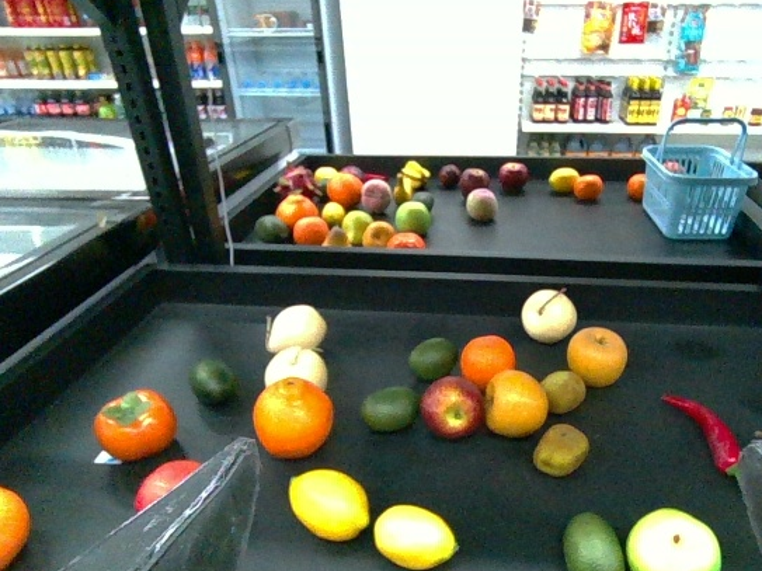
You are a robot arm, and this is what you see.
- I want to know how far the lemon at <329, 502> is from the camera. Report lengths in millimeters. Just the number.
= 575
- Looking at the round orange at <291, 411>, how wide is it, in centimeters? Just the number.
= 9.5
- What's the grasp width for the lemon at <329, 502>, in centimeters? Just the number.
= 8.1
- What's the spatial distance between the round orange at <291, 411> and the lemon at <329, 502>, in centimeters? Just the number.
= 13.5
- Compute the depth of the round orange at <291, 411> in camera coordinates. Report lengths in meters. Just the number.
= 0.661
